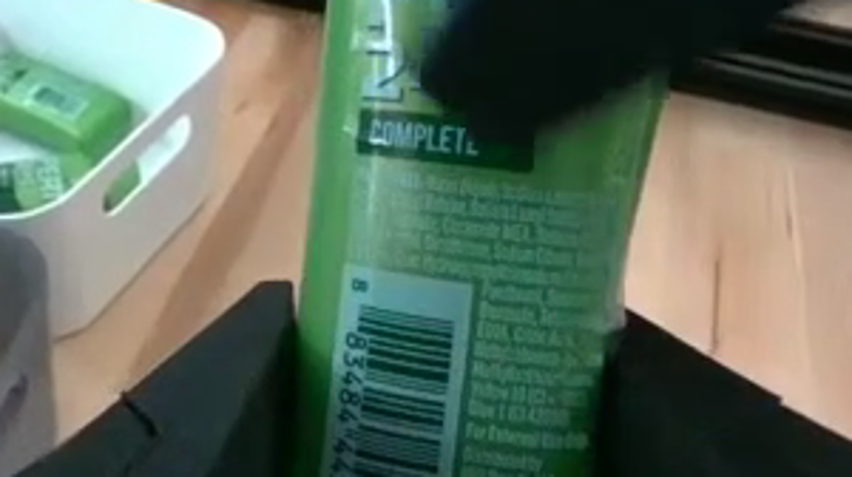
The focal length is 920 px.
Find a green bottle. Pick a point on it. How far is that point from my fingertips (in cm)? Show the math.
Where the fingertips would meet: pixel (422, 324), depth ≈ 11.0 cm
Green bottle: pixel (464, 245), depth ≈ 8.2 cm
Ahead = object depth - fingertip depth = 8.2 - 11.0 = -2.8 cm
Right of the fingertips ≈ 0.1 cm
Down from the fingertips ≈ -1.2 cm
Total distance = √(ahead² + right² + down²) = √((-2.8)² + 0.1² + (-1.2)²) = 3.0 cm
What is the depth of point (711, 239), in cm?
43.2
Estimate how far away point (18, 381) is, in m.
0.340
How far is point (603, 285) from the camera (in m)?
0.084
